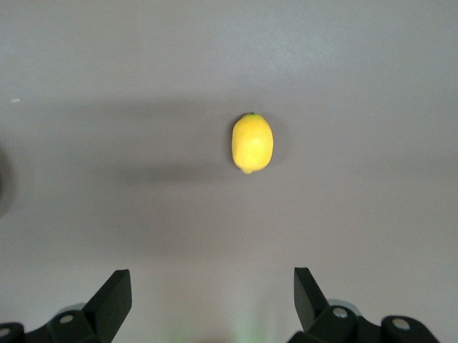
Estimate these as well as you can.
Prompt: So how far away from us is the lemon at (252, 132) in this picture?
(A) 270 millimeters (B) 390 millimeters (C) 562 millimeters
Response: (B) 390 millimeters

Prompt: How far do I shift left or right to line up with the lemon at (252, 132)?
(A) 43 millimeters to the right (B) 43 millimeters to the left
Response: (A) 43 millimeters to the right

